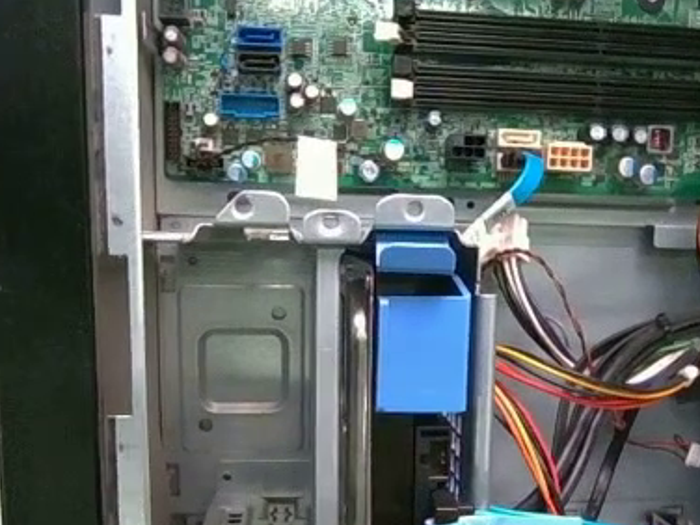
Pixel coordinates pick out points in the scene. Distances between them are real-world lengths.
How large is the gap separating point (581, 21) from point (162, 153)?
6.91 inches

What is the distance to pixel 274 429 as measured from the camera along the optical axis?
319 mm

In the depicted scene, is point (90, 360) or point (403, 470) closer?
point (90, 360)

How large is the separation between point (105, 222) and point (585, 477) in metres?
0.256

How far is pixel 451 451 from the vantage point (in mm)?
170

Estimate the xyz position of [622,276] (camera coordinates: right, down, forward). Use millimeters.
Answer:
(122, 6, 324)

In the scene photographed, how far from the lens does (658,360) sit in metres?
0.278

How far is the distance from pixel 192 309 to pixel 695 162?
0.733 ft

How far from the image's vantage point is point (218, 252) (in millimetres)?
314

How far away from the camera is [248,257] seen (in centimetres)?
31.5

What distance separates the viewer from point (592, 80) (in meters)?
0.303

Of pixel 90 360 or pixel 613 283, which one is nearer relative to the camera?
pixel 90 360

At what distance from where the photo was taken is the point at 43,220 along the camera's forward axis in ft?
0.461

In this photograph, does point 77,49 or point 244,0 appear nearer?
point 77,49

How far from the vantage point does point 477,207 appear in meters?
0.312

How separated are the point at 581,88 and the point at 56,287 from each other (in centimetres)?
23.2

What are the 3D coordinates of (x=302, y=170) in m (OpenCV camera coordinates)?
(-0.015, -0.030, 0.248)
